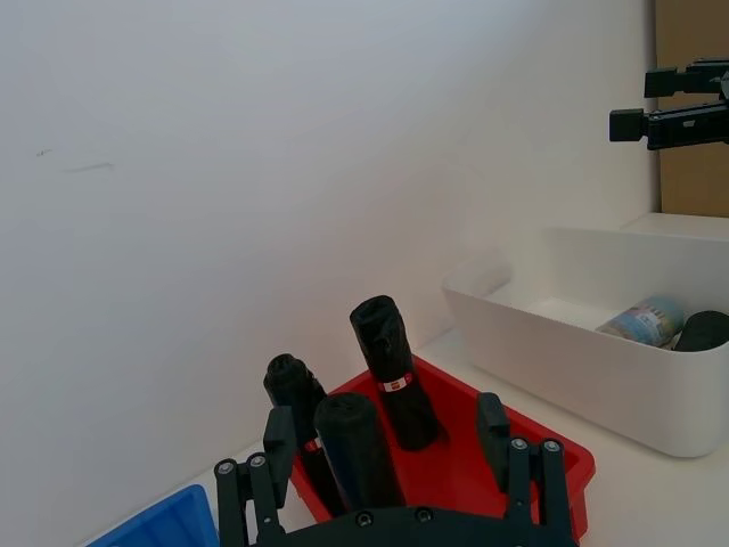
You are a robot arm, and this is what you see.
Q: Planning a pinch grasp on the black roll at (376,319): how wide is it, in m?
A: approx. 0.038 metres
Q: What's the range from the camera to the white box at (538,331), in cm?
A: approx. 41.0 centimetres
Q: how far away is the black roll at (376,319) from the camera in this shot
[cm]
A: approx. 39.4 centimetres
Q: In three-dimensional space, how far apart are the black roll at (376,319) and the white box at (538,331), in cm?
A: approx. 15.0 centimetres
